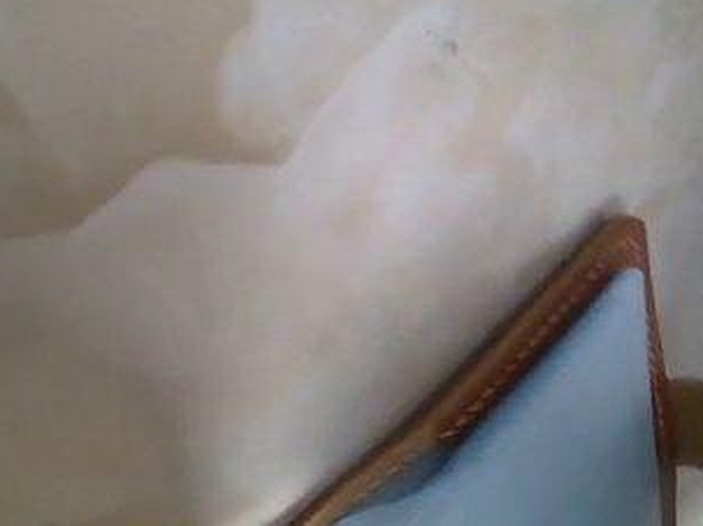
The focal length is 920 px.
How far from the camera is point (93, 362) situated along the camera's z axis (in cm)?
8.5

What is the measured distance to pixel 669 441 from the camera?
18.5 cm

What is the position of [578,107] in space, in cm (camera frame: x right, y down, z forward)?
(3.4, -2.4, 14.3)

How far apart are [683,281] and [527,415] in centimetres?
6.6

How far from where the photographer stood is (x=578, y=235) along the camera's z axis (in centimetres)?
15.1

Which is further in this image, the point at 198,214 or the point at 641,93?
the point at 641,93

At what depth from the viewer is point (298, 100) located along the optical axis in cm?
9.9

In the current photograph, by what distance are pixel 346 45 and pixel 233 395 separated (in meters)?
0.04

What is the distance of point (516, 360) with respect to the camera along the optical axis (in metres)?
0.14

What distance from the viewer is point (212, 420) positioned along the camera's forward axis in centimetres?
9.8

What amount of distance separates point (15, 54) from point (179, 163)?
20mm

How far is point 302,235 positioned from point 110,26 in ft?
0.11

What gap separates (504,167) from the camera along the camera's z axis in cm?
13.1

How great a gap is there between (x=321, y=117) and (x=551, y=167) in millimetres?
51

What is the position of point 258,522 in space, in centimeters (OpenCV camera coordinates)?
(-1.1, 3.1, 10.7)

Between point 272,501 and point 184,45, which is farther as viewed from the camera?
point 272,501

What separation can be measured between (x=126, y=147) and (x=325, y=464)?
0.166 ft

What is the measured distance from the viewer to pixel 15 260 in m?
0.08

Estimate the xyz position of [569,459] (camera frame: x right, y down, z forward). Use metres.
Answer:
(0.035, 0.032, 0.152)

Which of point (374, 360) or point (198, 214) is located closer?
point (198, 214)

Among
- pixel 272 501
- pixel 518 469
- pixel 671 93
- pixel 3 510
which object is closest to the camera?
pixel 3 510

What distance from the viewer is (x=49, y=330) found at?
0.08m

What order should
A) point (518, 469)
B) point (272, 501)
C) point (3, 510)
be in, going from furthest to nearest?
point (518, 469) → point (272, 501) → point (3, 510)
